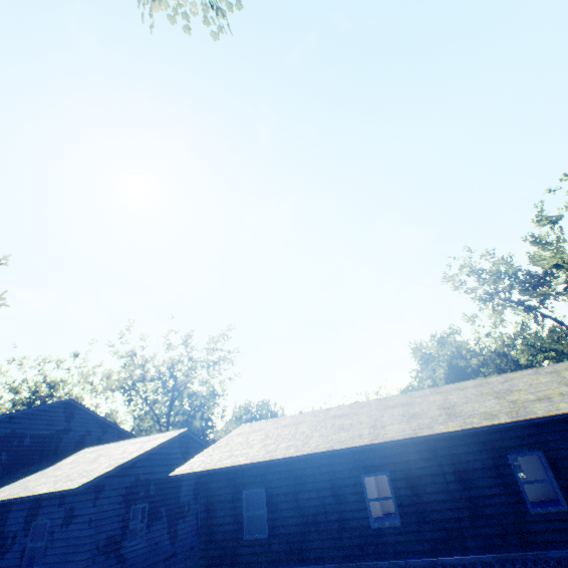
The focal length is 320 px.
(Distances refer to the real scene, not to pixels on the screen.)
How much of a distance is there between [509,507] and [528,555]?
1153 millimetres

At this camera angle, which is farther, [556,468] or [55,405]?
[55,405]

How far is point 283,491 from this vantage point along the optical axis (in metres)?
13.0

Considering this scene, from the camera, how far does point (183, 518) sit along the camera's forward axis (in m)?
17.4

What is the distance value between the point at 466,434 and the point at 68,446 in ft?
81.6

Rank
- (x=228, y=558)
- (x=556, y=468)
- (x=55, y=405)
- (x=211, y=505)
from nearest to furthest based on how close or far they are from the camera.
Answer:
(x=556, y=468)
(x=228, y=558)
(x=211, y=505)
(x=55, y=405)

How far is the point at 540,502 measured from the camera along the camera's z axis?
54.2ft

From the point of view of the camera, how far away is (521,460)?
18.0 metres

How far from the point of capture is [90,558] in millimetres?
12774

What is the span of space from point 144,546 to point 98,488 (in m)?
3.75

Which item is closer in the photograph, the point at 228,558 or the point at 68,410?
the point at 228,558

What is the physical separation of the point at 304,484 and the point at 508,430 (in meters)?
7.66

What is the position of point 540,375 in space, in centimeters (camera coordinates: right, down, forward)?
(1129, 402, 1390)

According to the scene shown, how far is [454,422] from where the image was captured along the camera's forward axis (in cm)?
1108

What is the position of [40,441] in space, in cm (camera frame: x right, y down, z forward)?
(-1555, 1005, 2146)

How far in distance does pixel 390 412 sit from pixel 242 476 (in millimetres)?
6919

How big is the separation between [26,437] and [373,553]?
70.0 ft

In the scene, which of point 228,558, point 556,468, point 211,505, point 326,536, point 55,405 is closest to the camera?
point 556,468

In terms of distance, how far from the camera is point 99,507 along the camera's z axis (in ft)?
44.6

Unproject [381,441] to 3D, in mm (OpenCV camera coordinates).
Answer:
(3412, 5416, 11191)

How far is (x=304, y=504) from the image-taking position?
12.5 m

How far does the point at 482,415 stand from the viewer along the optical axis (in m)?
11.0
